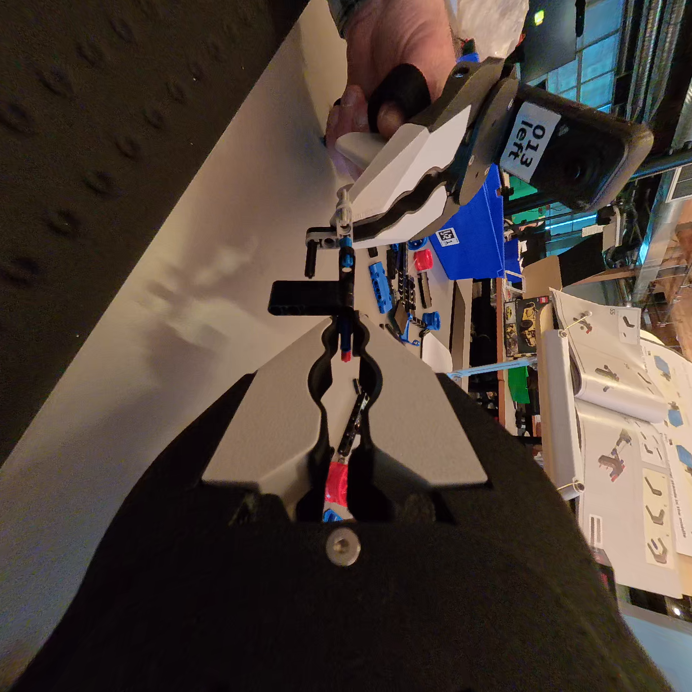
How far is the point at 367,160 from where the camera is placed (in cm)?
15.4

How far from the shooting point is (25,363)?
0.094m

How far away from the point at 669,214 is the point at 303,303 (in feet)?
23.698

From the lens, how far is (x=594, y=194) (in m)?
0.173

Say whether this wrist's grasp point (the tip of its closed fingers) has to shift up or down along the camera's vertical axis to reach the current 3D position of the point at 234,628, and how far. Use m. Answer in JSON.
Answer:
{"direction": "down", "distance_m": 0.054}

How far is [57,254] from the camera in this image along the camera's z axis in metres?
0.100

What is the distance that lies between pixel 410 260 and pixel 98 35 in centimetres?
37.6

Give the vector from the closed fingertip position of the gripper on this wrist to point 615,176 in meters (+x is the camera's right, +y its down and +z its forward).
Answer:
(0.151, -0.080, 0.011)

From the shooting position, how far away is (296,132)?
236mm

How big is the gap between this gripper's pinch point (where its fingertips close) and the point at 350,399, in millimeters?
142

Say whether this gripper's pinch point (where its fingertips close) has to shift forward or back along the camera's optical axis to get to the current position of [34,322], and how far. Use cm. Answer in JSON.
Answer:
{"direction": "back", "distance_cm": 5.8}

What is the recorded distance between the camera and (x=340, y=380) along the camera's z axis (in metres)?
0.267

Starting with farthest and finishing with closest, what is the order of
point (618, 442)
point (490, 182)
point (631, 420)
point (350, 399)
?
1. point (490, 182)
2. point (631, 420)
3. point (618, 442)
4. point (350, 399)

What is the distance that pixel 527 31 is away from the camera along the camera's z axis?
431.4cm

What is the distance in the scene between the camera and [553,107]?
17.6 centimetres

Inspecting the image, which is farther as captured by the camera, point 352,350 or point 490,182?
point 490,182

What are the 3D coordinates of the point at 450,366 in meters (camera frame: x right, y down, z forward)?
(0.204, 0.040, 0.567)

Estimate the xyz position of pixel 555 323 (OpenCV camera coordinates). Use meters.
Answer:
(0.307, -0.032, 0.425)

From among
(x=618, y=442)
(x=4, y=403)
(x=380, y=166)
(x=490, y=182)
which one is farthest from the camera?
(x=490, y=182)

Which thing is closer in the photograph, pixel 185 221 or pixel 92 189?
pixel 92 189

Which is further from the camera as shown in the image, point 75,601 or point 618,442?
point 618,442

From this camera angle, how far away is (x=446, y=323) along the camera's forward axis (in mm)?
580

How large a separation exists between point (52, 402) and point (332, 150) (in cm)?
22.9

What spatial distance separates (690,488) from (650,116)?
24.138 feet

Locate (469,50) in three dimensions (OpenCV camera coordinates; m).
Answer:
(0.241, -0.577, 0.568)

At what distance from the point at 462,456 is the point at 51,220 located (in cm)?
14.8

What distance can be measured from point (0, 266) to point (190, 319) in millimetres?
71
